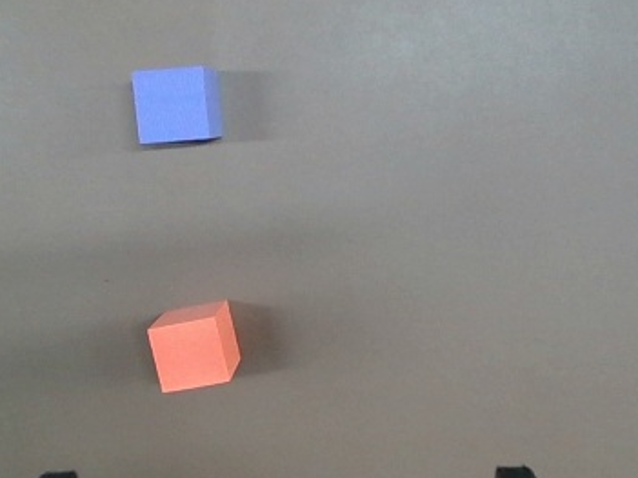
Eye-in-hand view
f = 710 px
Q: Wider than 60 mm? I mean the purple block at pixel 177,108. Yes or no?
A: yes
Q: What's the spatial distance between the purple block at pixel 177,108 and the orange block at pixel 195,348? Answer in a sentence.
A: The vector from the purple block at pixel 177,108 to the orange block at pixel 195,348 has a length of 208 mm.
Q: Camera-to-orange block at pixel 195,348 range? Answer in a sentence.
A: Seen from the camera, the orange block at pixel 195,348 lies at a depth of 618 mm.
